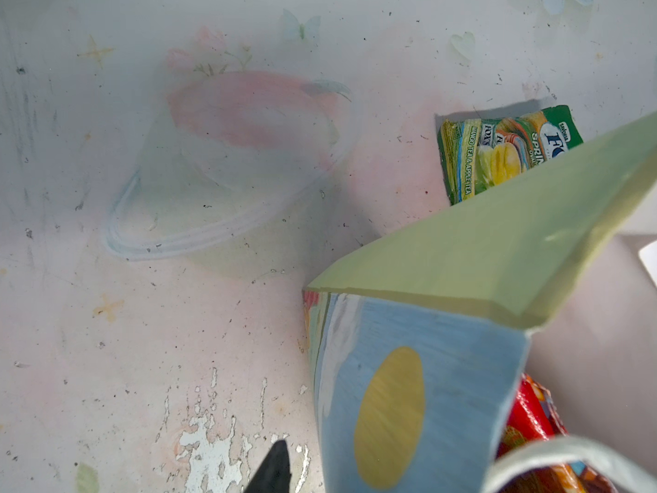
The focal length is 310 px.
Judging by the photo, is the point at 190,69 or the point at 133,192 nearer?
the point at 133,192

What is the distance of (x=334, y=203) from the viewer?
325 millimetres

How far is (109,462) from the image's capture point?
26.2cm

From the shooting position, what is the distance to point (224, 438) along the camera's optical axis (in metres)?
0.28

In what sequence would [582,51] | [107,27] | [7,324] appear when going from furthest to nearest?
[582,51] → [107,27] → [7,324]

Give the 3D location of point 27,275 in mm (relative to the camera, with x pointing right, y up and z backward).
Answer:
(-251, -23, -274)

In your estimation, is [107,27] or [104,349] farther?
[107,27]

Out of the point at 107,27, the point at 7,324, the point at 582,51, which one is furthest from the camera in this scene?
the point at 582,51

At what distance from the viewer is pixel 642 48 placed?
439 millimetres

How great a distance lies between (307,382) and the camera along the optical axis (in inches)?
11.60

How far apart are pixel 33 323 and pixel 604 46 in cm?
71.8

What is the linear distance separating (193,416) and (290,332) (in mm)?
108

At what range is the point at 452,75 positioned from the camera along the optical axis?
0.37 m

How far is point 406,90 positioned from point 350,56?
70mm

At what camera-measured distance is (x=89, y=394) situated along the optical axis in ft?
0.88

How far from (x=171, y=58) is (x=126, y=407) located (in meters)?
0.30

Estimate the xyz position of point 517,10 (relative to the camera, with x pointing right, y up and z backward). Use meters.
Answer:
(0.243, 0.281, -0.404)

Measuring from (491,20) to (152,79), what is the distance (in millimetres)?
396

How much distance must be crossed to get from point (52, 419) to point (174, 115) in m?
0.27

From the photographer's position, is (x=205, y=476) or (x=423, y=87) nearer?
(x=205, y=476)

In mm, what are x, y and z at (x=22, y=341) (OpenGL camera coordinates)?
(-251, -73, -266)

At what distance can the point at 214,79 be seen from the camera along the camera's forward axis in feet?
1.06

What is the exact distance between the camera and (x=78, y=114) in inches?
11.82
